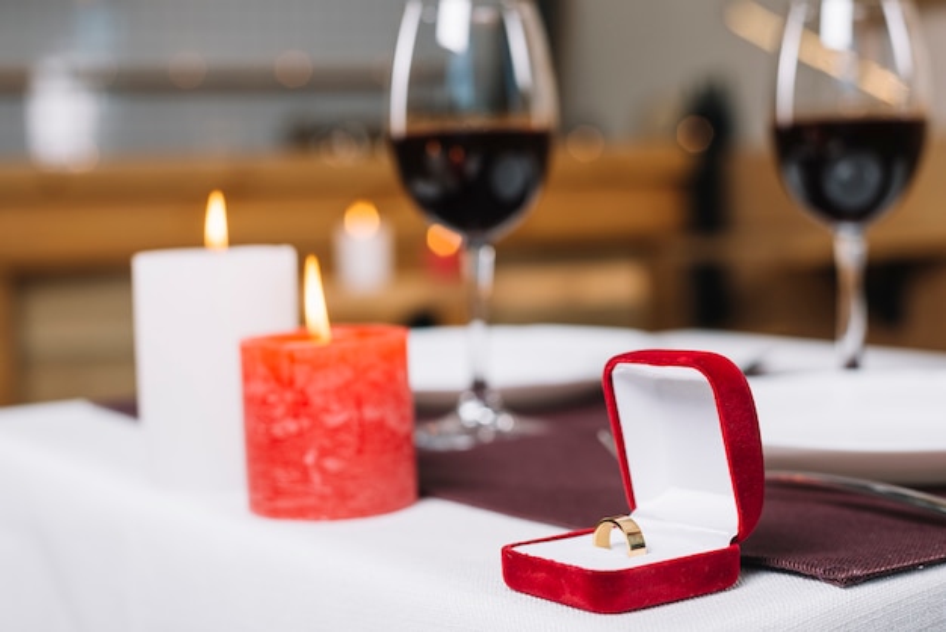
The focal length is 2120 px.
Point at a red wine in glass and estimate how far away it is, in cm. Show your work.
Location: (473, 176)
Opposite edges: (401, 176), (544, 177)
Size in the image = √((544 − 401)² + (177 − 176)²) = 143 px
Real size ≈ 7.4 cm
Distance from the camera = focal length × real size / size in the image = 2120 × 7.4 / 143 = 109.7 cm
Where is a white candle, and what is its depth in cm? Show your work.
Location: (204, 351)
Opposite edges: (180, 487), (219, 200)
Size in the image = √((219 − 180)² + (487 − 200)²) = 290 px
Real size ≈ 12.5 cm
Distance from the camera = focal length × real size / size in the image = 2120 × 12.5 / 290 = 91.4 cm
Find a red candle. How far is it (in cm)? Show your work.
Location: (328, 421)
Opposite edges: (310, 260), (334, 517)
Size in the image = √((334 − 310)² + (517 − 260)²) = 258 px
Real size ≈ 10.4 cm
Distance from the camera = focal length × real size / size in the image = 2120 × 10.4 / 258 = 85.5 cm
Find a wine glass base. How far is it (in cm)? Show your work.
Location: (472, 433)
Opposite edges: (414, 437), (541, 424)
Size in the image = √((541 − 414)² + (437 − 424)²) = 128 px
Real size ≈ 6.2 cm
Distance from the camera = focal length × real size / size in the image = 2120 × 6.2 / 128 = 102.7 cm
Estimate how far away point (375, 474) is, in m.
0.854
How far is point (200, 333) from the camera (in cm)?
91.4
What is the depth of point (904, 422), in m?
0.938
